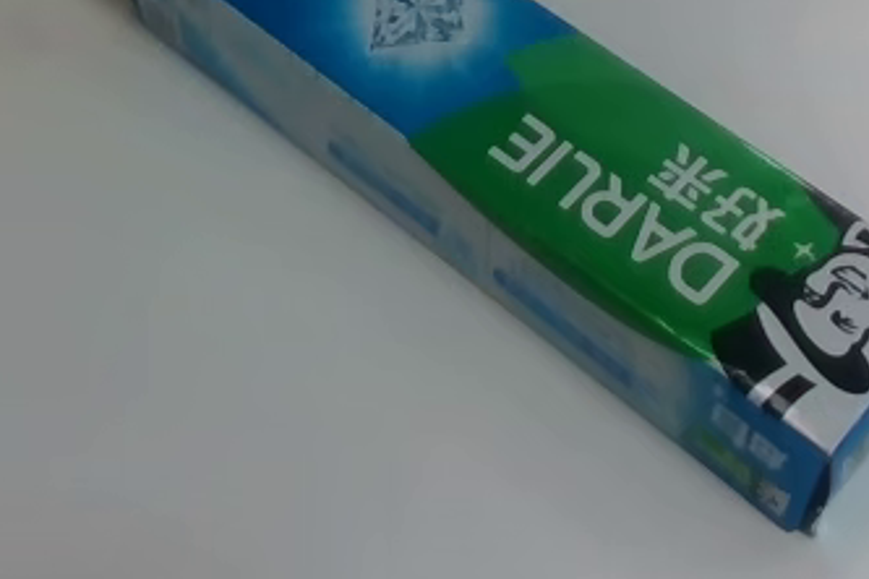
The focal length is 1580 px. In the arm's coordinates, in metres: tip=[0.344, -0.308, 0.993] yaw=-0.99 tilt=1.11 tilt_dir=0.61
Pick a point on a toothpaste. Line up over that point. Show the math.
Toothpaste: pixel (536, 170)
Spot straight below the gripper: below the picture
Gap right in the picture ≈ 0.024 m
Gap up in the picture ≈ 0.179 m
Picture right, in the arm's axes = (cos(yaw), sin(yaw)) = (cos(-0.99), sin(-0.99)) = (0.549, -0.836)
Picture up, in the arm's axes = (-sin(yaw), cos(yaw)) = (0.836, 0.549)
Move = gap right × picture right + gap up × picture up = 0.024 × (0.549, -0.836) + 0.179 × (0.836, 0.549) = (0.163, 0.078) m
New position = tip + move = (0.344, -0.308) + (0.163, 0.078) = (0.507, -0.230) m
Length of the move = √(0.163² + 0.078²) = 0.181 m
Lined up before moving (within 0.02 m)? 0.181 ≥ 0.02, so no
